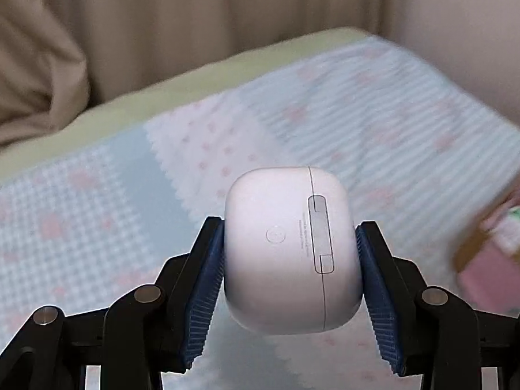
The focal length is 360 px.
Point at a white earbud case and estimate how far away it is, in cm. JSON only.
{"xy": [293, 251], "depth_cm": 11.2}
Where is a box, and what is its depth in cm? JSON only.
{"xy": [477, 242], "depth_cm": 38.5}
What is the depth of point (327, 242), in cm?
11.4
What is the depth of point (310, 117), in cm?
62.7
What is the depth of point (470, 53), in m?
0.82
